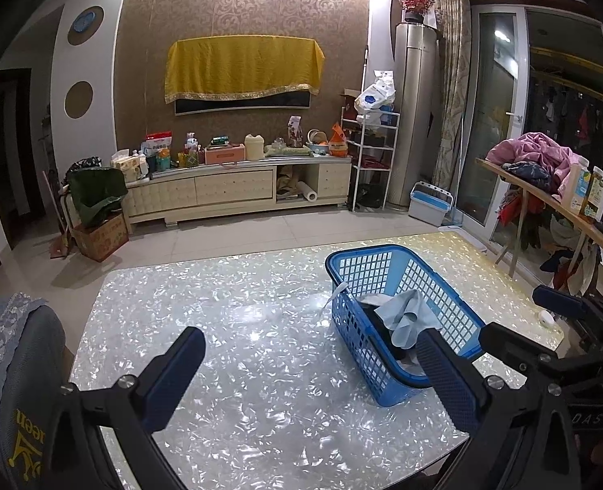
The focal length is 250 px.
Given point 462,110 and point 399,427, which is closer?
point 399,427

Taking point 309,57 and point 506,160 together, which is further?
point 309,57

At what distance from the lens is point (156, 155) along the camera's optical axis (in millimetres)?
1401

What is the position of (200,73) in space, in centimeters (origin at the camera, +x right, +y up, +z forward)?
(-73.7, 125.3, 139.1)

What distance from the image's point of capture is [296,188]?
1.996m

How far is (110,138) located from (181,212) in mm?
948

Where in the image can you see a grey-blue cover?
(16, 348)

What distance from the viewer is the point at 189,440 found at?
24.8cm

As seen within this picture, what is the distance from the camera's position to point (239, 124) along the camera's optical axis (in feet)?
5.703

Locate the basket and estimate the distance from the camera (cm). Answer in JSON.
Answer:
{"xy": [370, 263], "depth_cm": 46.2}

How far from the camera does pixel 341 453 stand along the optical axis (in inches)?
9.87

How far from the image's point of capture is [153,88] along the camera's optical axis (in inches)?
54.10

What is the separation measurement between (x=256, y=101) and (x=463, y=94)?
1.730 metres

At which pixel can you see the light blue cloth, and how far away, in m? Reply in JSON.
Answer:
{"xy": [407, 313], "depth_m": 0.329}

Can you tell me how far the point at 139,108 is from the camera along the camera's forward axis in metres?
1.424

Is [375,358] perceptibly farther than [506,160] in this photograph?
No

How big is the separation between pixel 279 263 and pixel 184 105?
1.616 m

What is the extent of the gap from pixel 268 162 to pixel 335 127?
0.570 metres

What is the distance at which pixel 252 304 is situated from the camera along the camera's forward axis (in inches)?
19.83

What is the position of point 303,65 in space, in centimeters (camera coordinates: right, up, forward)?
(0.8, 140.0, 157.4)
